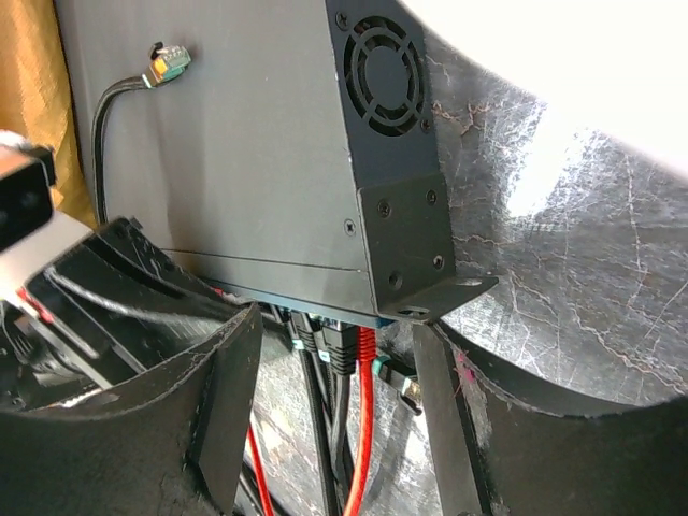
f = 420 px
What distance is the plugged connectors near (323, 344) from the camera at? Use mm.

~194 millimeters.

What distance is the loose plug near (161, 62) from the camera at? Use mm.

~187 millimeters.

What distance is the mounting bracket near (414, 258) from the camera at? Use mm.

~146 millimeters.

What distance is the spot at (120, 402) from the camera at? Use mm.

~70 millimeters.

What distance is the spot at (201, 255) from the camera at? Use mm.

~240 millimeters.

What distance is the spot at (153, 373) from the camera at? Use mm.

~90 millimeters.

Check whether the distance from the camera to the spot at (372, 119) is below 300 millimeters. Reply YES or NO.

YES.

